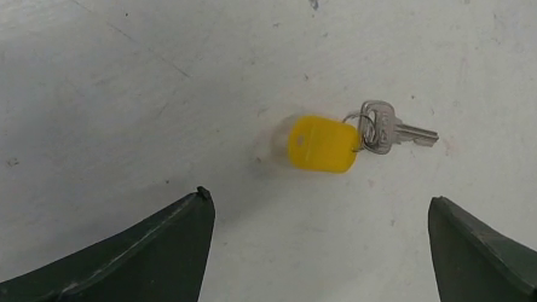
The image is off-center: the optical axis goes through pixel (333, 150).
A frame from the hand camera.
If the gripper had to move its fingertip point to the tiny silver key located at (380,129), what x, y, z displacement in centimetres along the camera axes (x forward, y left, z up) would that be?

7.4, -2.7, 2.7

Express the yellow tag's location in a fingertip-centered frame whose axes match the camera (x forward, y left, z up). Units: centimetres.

4.9, -0.1, 2.0

